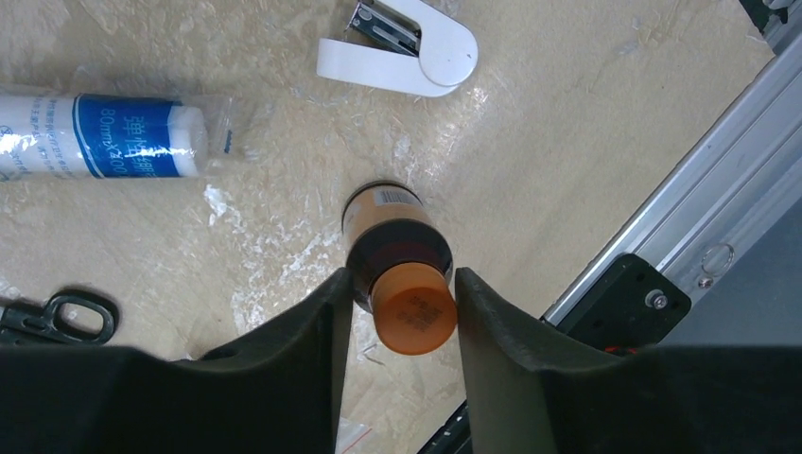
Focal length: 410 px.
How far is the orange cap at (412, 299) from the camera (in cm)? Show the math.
Actual span ≈ 3.0 cm
Opposite edges: (405, 264), (423, 353)
Span in the image = √((423 - 405)² + (353 - 264)²) = 91 px
Depth = focal length × actual span / span in the image = 410 × 3.0 / 91 = 13.5 cm
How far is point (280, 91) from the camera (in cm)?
19.3
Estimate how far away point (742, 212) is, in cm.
26.7
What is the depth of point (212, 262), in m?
0.217
